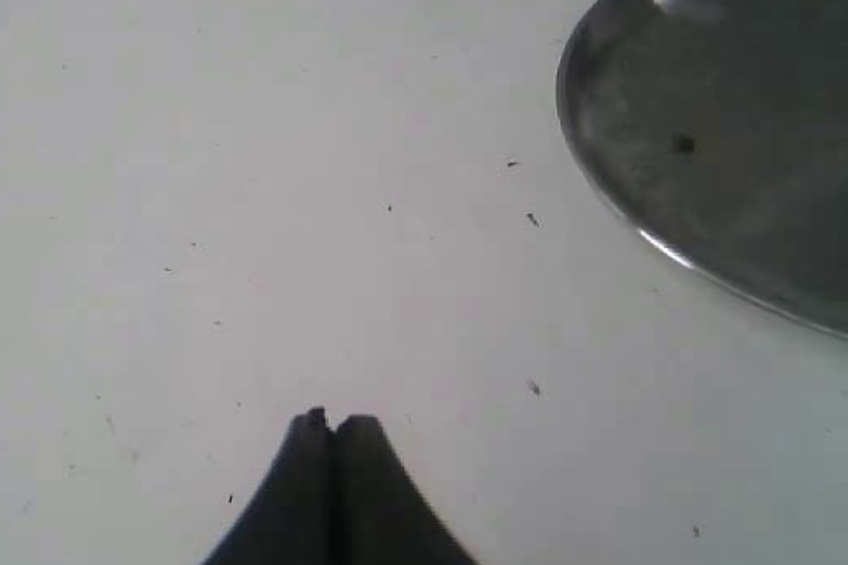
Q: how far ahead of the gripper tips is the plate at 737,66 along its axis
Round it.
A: ~24cm
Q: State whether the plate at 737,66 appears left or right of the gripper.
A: right
